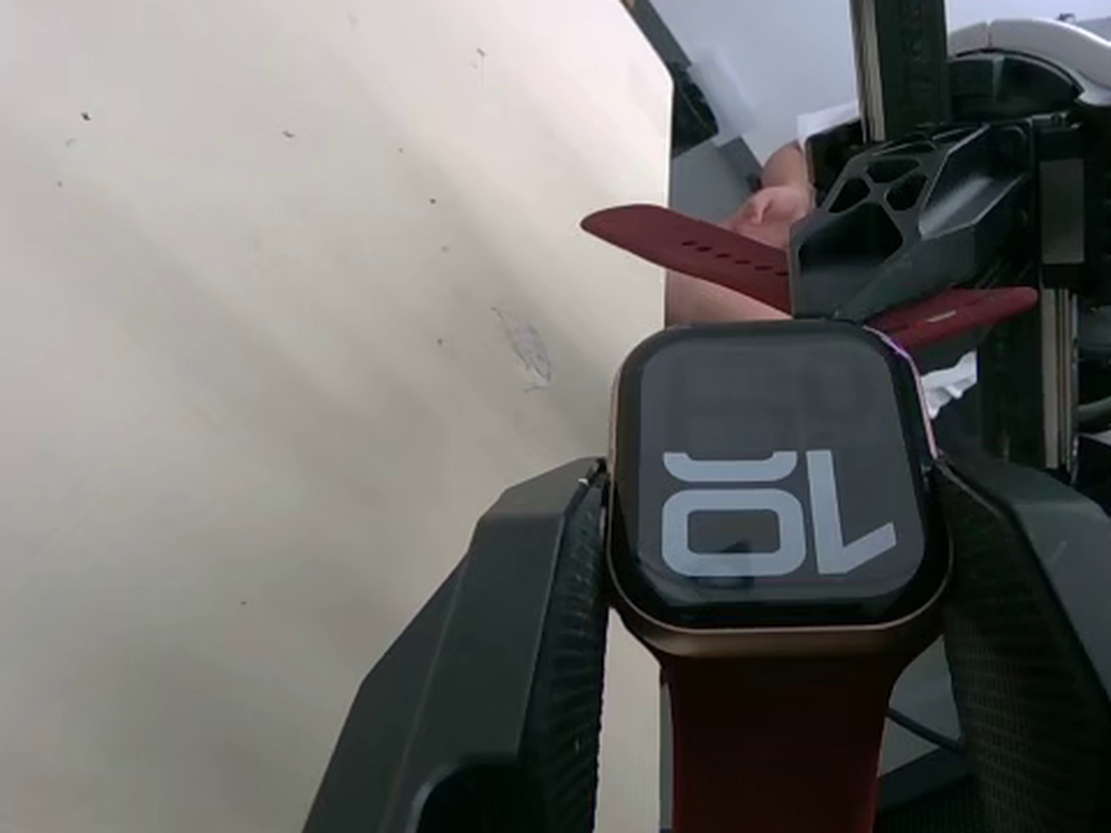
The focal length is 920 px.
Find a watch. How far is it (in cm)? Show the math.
Position in the image: (778, 544)
Opposite edges: (635, 634), (938, 634)
Span in pixels = 938 − 635 = 303 px
Real span ≈ 2.8 cm
Depth = focal length × real span / span in pixels = 920 × 2.8 / 303 = 8.5 cm
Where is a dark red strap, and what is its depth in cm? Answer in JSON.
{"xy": [774, 734], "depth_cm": 8.7}
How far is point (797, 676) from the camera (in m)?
0.09
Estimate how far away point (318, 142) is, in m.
0.22
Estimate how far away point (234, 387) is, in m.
0.17
